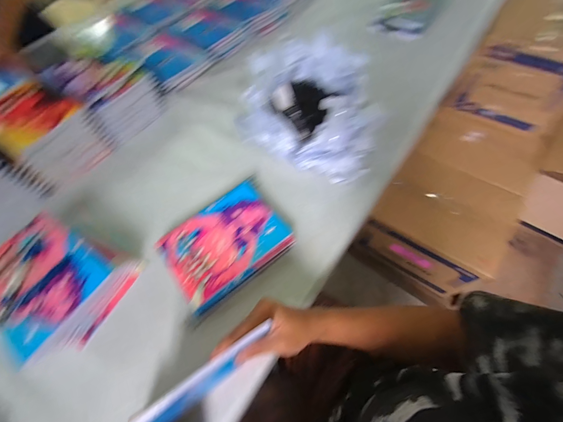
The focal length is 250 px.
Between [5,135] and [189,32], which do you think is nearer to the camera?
[5,135]

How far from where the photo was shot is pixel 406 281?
41.60 inches

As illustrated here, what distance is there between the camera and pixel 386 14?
0.75m

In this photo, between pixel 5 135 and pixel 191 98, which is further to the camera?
pixel 191 98

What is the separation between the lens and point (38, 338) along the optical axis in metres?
0.34

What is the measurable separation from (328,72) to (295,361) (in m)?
0.61

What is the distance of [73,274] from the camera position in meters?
0.38

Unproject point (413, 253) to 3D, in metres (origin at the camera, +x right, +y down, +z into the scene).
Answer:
(0.459, 0.149, 0.868)

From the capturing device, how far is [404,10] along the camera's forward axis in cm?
72.3

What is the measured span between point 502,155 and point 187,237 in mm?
1154

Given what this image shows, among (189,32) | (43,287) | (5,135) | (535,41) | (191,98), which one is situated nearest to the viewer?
(43,287)

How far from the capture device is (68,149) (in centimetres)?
53.9

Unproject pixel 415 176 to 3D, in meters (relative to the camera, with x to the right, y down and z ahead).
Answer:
(0.461, -0.120, 0.863)

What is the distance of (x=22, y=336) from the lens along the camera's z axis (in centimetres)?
33.0

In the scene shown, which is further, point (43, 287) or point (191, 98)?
point (191, 98)

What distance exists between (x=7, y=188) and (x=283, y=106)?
1.892 ft

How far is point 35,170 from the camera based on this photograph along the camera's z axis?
1.672 feet

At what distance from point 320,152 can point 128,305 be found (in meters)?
0.45

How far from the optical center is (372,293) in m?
1.07

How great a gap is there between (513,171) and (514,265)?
35.5cm

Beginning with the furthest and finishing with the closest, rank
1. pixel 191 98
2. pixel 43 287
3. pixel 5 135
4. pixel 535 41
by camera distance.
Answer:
pixel 535 41 → pixel 191 98 → pixel 5 135 → pixel 43 287

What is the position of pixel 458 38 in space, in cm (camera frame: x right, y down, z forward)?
(51.6, -50.3, 73.0)

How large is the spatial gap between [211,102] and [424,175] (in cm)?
72.4
